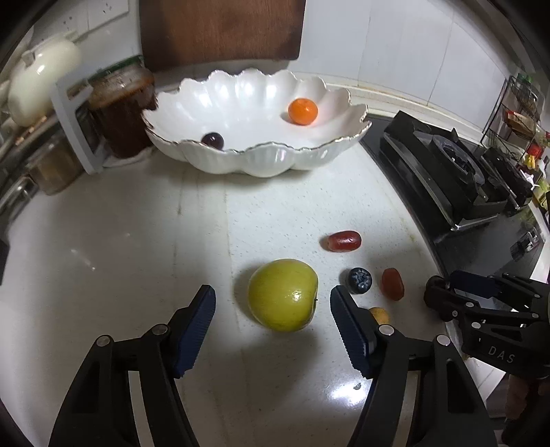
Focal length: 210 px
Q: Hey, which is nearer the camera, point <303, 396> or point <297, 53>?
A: point <303, 396>
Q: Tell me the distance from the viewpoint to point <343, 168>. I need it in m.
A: 0.246 m
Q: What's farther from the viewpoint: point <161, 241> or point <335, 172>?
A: point <335, 172>
